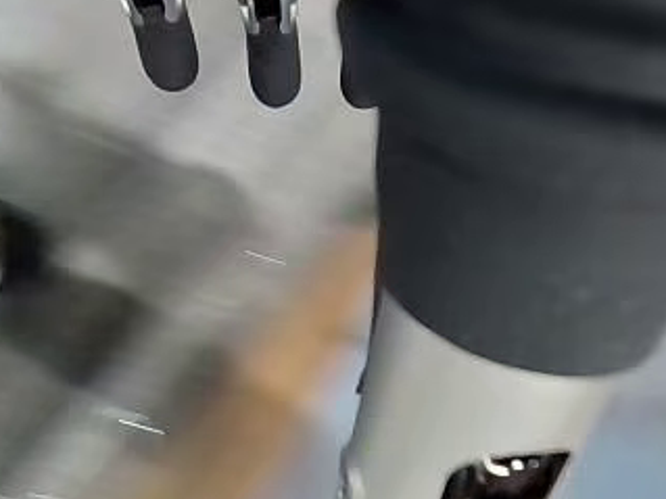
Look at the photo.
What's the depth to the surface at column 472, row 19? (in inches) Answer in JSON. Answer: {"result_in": 2.4}
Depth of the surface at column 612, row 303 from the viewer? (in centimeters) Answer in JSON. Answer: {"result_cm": 7.2}
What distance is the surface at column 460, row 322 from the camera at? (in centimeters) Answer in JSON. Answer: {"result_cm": 8.2}
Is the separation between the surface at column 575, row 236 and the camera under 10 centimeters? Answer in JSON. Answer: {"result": true}
